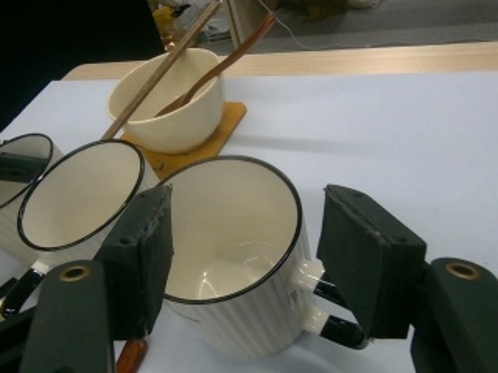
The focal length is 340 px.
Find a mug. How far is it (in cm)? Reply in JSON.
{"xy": [251, 252], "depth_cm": 24.7}
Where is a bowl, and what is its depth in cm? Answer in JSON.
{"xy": [173, 132], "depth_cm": 30.4}
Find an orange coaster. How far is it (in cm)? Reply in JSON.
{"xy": [165, 163], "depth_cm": 35.2}
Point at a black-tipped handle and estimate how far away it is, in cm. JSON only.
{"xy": [22, 291], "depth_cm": 18.8}
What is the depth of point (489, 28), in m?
1.389
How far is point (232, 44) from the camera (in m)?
1.904
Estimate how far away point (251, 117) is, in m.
0.364
